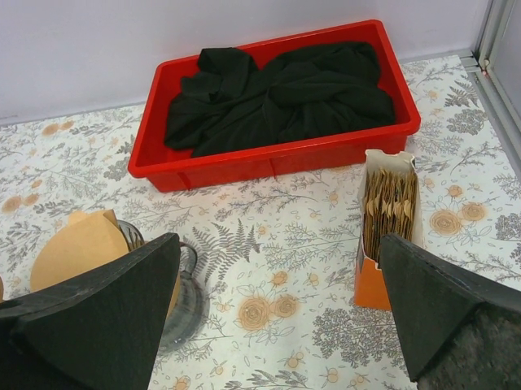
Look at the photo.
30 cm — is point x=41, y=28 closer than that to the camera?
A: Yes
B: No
B: No
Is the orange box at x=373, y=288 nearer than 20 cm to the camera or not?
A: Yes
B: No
B: No
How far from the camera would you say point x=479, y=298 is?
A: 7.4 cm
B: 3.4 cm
A: 7.4 cm
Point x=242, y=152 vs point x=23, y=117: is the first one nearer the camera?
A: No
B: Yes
B: Yes
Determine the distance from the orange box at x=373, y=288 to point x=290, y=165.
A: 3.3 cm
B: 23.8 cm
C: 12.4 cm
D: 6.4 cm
B: 23.8 cm
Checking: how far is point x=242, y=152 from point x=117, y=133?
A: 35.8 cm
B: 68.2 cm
A: 35.8 cm
